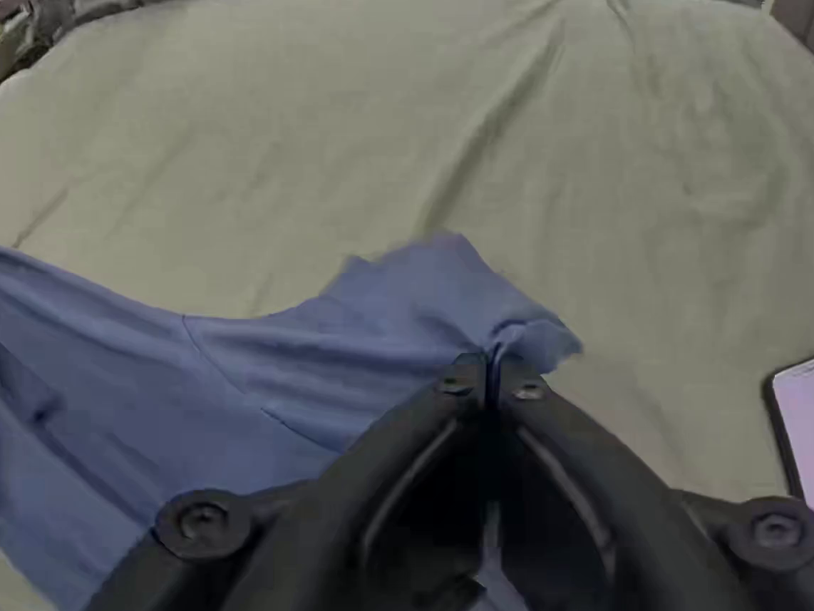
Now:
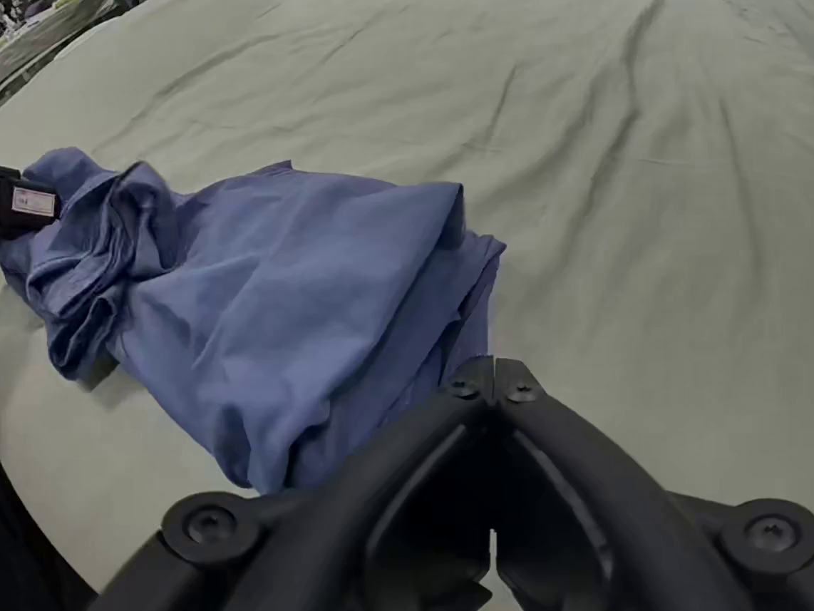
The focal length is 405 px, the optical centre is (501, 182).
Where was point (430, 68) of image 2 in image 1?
[187, 269]
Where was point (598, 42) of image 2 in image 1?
[398, 200]
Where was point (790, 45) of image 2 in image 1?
[710, 140]
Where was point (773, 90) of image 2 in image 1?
[646, 274]
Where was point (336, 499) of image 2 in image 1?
on the gripper
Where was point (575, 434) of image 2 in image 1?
on the gripper
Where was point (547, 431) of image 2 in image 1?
on the gripper
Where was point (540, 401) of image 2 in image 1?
on the gripper
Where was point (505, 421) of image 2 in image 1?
on the gripper
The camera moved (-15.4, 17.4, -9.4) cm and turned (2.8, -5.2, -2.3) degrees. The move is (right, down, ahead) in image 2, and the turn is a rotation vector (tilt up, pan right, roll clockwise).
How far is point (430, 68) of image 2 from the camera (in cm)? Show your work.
In image 1: (187, 269)
Lens distortion: too large to triangulate
Estimated depth ≈ 35.7 cm
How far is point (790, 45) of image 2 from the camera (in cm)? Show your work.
In image 1: (710, 140)
Lens distortion: too large to triangulate
Estimated depth ≈ 44.7 cm
